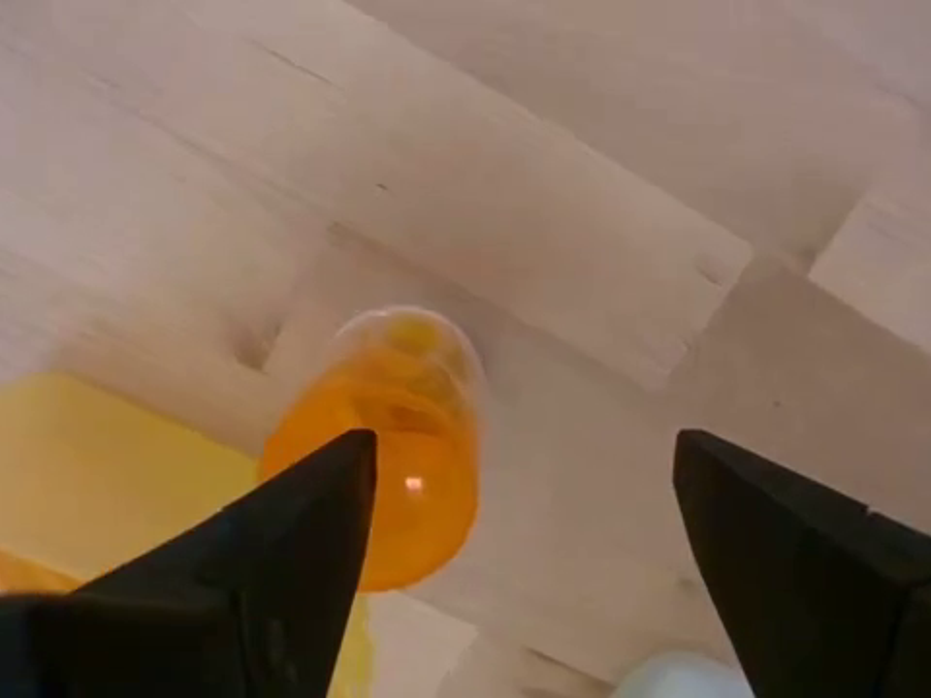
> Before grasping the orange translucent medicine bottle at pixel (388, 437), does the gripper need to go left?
Yes
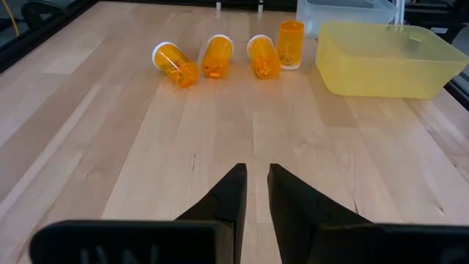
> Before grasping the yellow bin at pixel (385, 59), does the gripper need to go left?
No
